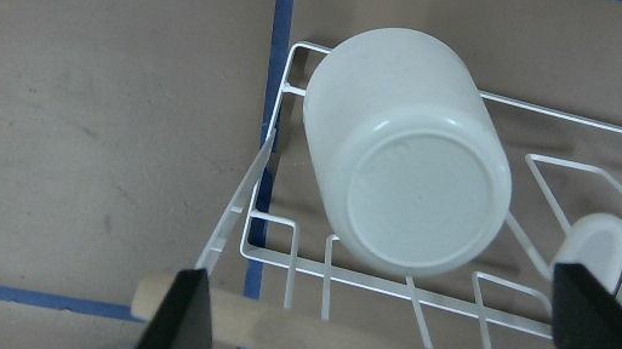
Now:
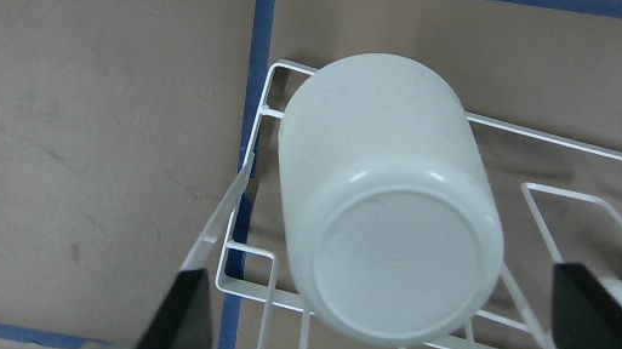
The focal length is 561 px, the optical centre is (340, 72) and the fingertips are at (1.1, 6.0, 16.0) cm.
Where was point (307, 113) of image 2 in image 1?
[334, 77]
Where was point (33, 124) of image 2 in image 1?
[68, 103]
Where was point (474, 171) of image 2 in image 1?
[485, 120]
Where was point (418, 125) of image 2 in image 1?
[435, 83]
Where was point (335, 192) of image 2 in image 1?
[363, 139]
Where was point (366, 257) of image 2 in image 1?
[392, 195]
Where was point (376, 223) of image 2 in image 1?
[400, 164]
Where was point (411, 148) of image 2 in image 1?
[430, 100]
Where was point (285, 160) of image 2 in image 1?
[313, 122]
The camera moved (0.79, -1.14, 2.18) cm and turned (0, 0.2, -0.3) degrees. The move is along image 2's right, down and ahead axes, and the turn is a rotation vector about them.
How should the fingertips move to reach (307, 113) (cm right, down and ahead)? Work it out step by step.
In image 1: (334, 77)
Lens distortion: small
Without the rotation = (334, 77) rotated by (0, -0.2, 0.3) degrees = (332, 77)
Parallax in y = 77 - 113 = -36 px
Pixels from centre = 77 - 72 = 5 px
Depth = (focal length * move down - pixels from centre * move ahead) / parallax = (561 * (-1.14) - 5 * 2.18) / (-36) = (-639.54 - 10.9) / (-36) = -650.44 / (-36) = 18.1 cm
Right of the camera = (x - centre x) * depth / focal length = (307 - 340) * 18.1 / 561 = -1.1 cm
Down from the camera = (y - centre y) * depth / focal length = (113 - 72) * 18.1 / 561 = 1.3 cm
Offset = (right, down, depth) - fingertips = (-1.1, 1.3, 18.1) - (1.1, 6.0, 16.0) = (-2.2, -4.7, 2.1) cm
If I closed now, would that point be between the fingertips? no
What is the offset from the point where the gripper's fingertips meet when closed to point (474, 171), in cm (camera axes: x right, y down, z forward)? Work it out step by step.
In image 1: (485, 120)
Lens distortion: small
Without the rotation = (485, 120) rotated by (0, -0.2, 0.3) degrees = (483, 121)
Parallax in y = 121 - 171 = -50 px
Pixels from centre = 121 - 72 = 49 px
Depth = (focal length * move down - pixels from centre * move ahead) / parallax = (561 * (-1.14) - 49 * 2.18) / (-50) = (-639.54 - 106.82) / (-50) = -746.36 / (-50) = 14.9 cm
Right of the camera = (x - centre x) * depth / focal length = (474 - 340) * 14.9 / 561 = 3.6 cm
Down from the camera = (y - centre y) * depth / focal length = (171 - 72) * 14.9 / 561 = 2.6 cm
Offset = (right, down, depth) - fingertips = (3.6, 2.6, 14.9) - (1.1, 6.0, 16.0) = (2.5, -3.4, -1.1) cm
If I closed now, would that point be between the fingertips? no
